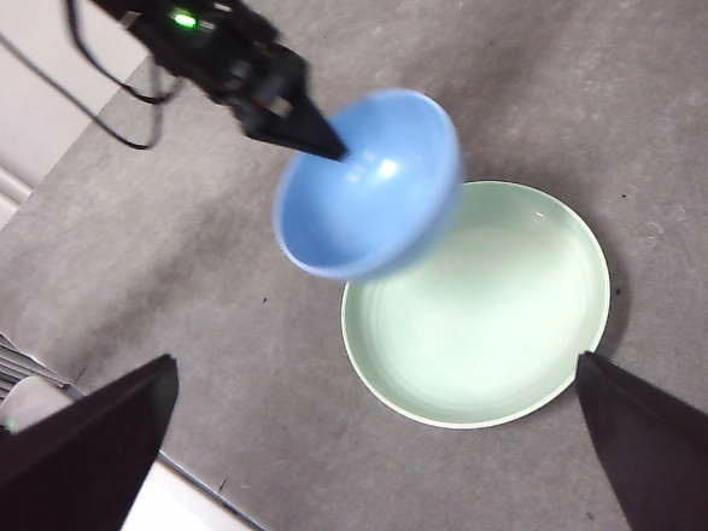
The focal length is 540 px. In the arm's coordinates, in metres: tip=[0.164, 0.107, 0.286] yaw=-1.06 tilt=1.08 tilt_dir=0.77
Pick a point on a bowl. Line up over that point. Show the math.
Bowl: at (367, 187)
Going straight down, the gripper lands: below the picture
Gap right in the picture ~ -0.088 m
Gap up in the picture ~ 0.232 m
Picture right, in the arm's axes = (cos(yaw), sin(yaw)) = (cos(-1.06), sin(-1.06)) = (0.489, -0.872)
Picture up, in the arm's axes = (-sin(yaw), cos(yaw)) = (0.872, 0.489)
Move = gap right * picture right + gap up * picture up = -0.088 * (0.489, -0.872) + 0.232 * (0.872, 0.489) = (0.159, 0.190) m
Goal = tip + move = (0.164, 0.107) + (0.159, 0.190) = (0.323, 0.297) m
Length of the move = sqrt(0.159**2 + 0.190**2) = 0.248 m
Lined up before moving (within 0.02 m)? 0.248 >= 0.02, so no
